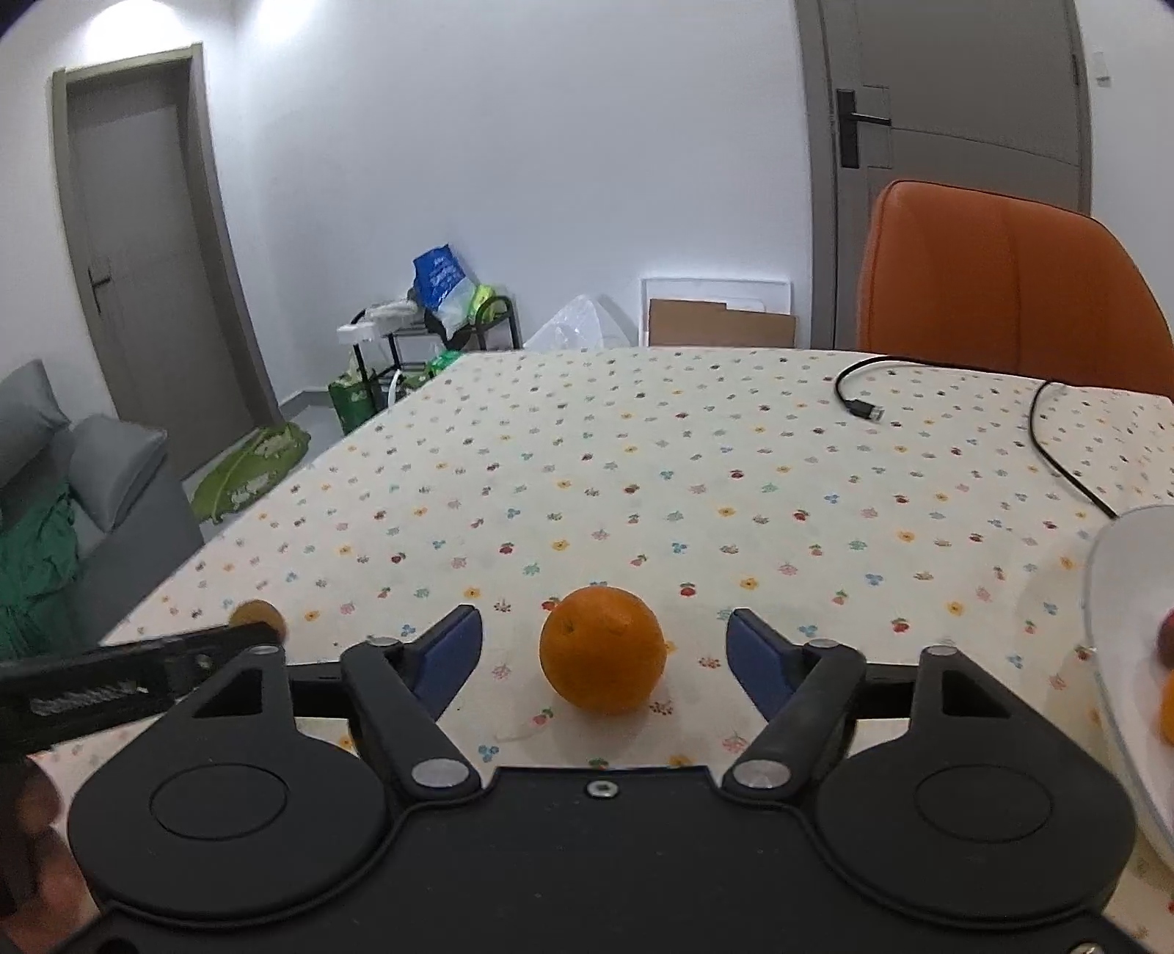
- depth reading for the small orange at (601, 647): 15.9 cm
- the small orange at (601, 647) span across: 4.0 cm
